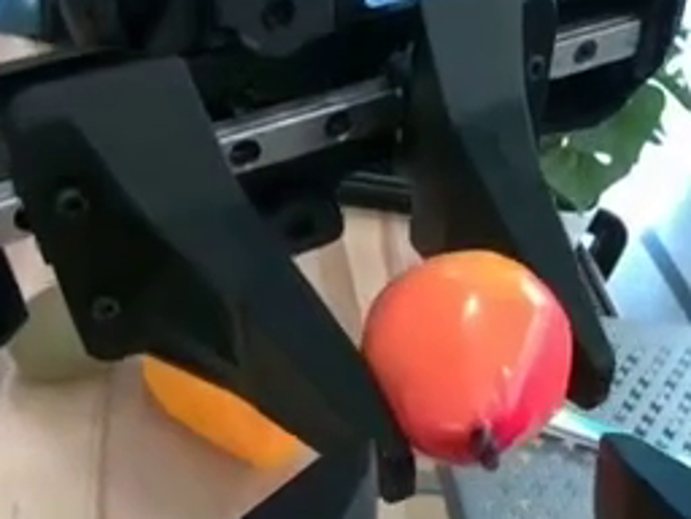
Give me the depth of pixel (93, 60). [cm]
16.6cm or so.

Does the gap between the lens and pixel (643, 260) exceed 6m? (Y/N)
N

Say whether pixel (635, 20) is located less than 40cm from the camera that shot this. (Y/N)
Y

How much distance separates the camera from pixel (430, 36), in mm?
Pixel (430, 36) sits about 157mm away.

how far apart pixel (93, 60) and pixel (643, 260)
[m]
Straight line: 2.453m.

